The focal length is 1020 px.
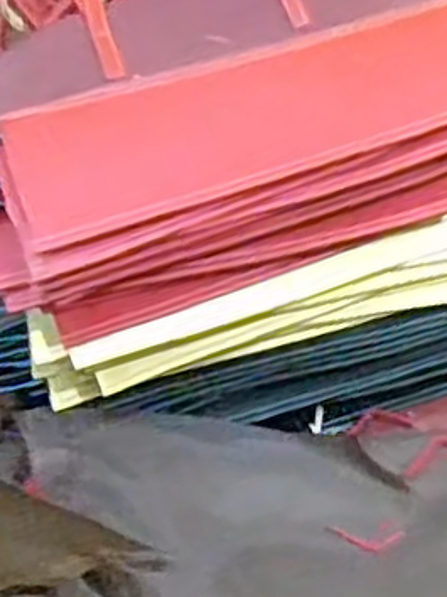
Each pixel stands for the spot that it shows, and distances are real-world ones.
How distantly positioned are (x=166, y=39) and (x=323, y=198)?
0.859 ft

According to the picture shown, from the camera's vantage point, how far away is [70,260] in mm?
640

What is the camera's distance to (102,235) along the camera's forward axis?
2.123 feet

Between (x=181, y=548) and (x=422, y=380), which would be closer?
(x=181, y=548)

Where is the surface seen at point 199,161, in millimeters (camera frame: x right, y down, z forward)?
(-14, -86, 671)

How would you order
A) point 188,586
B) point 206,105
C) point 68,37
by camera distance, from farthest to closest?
point 68,37 > point 206,105 > point 188,586

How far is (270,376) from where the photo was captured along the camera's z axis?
0.722 meters

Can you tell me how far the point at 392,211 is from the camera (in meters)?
0.676

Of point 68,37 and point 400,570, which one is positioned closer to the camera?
point 400,570

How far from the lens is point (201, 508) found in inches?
26.05

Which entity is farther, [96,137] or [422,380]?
[422,380]

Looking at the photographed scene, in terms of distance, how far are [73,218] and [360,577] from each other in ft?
0.949

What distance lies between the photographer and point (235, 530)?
656mm

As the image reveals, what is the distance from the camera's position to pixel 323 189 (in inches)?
26.40

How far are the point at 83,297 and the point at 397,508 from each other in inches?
9.80

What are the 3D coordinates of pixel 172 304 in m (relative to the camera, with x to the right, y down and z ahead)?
(-0.032, 0.005, 0.676)

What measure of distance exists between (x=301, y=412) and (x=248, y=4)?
34.6 centimetres

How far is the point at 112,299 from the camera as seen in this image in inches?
25.96

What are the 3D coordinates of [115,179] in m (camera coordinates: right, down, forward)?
(-0.066, -0.072, 0.658)

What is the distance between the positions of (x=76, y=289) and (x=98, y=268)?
18 millimetres

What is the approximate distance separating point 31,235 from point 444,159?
261 mm

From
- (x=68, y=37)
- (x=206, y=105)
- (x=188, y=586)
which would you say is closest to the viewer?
(x=188, y=586)

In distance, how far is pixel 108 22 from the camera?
864mm
